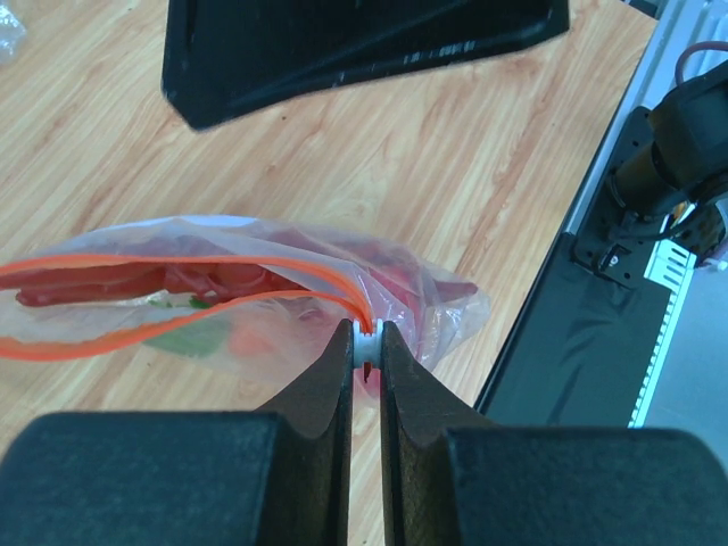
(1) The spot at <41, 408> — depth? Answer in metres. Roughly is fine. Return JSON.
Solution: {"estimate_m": 0.33}
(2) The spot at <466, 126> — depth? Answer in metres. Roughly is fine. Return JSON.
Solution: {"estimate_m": 0.44}
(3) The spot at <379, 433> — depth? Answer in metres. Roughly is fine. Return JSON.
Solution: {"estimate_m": 0.36}
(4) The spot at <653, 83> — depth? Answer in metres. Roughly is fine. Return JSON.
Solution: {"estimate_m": 0.49}
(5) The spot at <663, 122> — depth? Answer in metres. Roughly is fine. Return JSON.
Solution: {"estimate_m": 0.34}
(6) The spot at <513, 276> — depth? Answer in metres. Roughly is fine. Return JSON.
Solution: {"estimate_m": 0.41}
